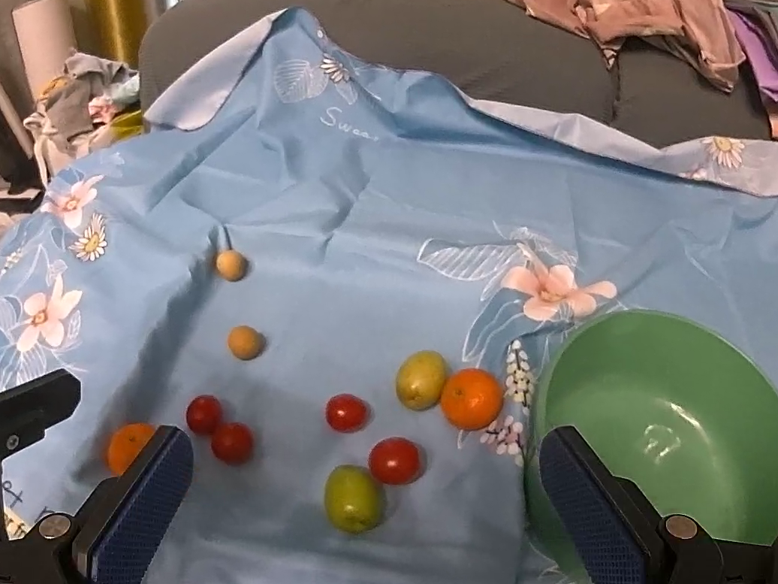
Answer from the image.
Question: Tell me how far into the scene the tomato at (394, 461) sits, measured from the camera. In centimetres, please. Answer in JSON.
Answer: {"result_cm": 27.3}

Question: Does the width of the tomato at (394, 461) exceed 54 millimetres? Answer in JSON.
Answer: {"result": false}

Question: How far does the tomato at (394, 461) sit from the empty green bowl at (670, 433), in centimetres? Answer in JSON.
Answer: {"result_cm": 22.1}

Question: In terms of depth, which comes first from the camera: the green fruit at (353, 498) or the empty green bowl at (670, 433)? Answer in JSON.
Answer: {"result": "green fruit"}

